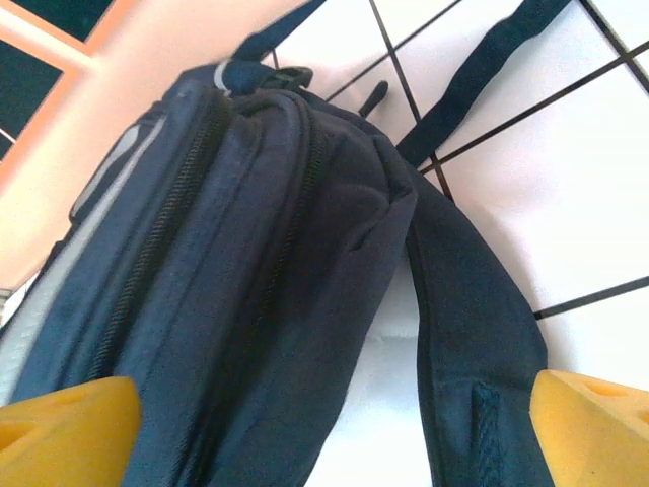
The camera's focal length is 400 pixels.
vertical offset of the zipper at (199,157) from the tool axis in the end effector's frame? It's 1.5 in up in the gripper's frame.
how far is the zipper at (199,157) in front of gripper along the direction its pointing Roughly 2.7 in ahead of the tips.
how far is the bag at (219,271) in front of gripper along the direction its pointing Roughly 1.7 in ahead of the tips.
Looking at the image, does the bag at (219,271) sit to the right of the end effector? No
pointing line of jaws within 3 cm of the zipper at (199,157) No
